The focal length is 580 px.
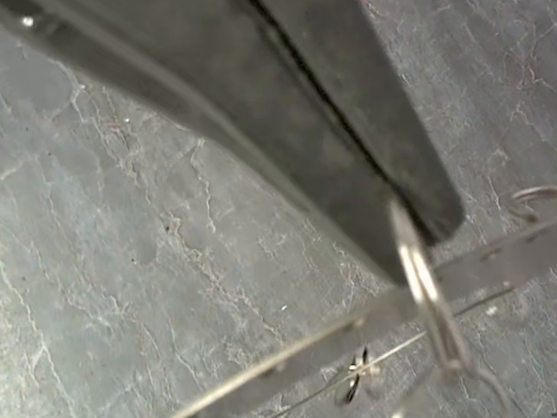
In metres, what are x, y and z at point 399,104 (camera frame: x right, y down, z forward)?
(0.015, -0.012, 0.068)

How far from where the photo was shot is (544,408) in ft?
1.209

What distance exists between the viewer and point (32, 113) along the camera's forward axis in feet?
1.330

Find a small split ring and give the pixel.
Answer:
[425, 285]

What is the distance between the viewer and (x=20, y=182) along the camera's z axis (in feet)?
1.305

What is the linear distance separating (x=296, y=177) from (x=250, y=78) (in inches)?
0.47

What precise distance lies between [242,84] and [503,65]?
0.403 m

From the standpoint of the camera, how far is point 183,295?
0.384 metres

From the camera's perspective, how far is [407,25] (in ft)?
1.375

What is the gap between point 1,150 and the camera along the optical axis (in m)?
0.401

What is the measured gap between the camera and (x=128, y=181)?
0.398 meters

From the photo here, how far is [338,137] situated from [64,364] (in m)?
0.344

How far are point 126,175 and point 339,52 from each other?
1.138ft

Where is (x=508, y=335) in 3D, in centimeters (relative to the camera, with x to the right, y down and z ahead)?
(15.6, 8.1, 37.7)

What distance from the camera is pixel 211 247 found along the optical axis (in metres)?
0.389
